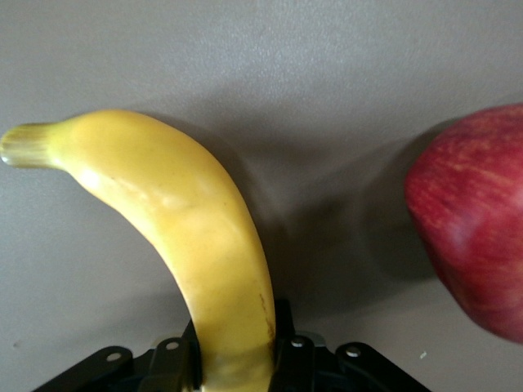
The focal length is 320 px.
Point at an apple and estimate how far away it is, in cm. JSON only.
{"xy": [463, 184], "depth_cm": 8.4}
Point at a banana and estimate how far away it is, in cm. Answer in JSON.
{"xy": [140, 165], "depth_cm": 10.9}
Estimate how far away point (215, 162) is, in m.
0.12
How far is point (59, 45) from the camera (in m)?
0.12
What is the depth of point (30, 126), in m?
0.12
